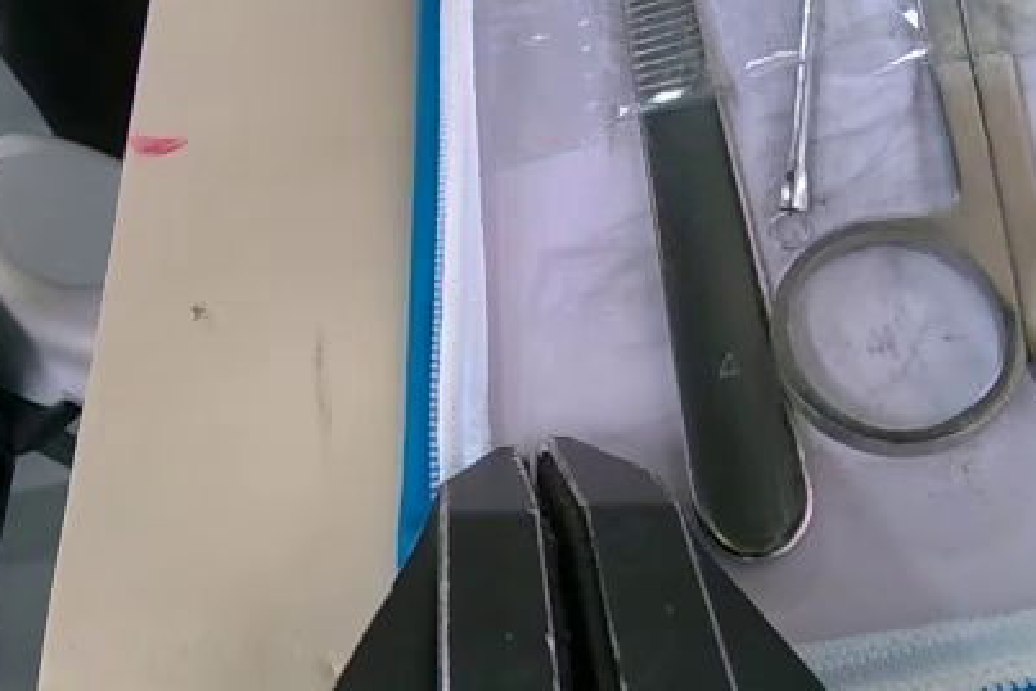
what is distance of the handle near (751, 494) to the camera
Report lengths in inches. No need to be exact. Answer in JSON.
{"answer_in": 4}
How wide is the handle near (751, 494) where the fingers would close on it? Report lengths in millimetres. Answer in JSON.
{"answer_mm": 10}
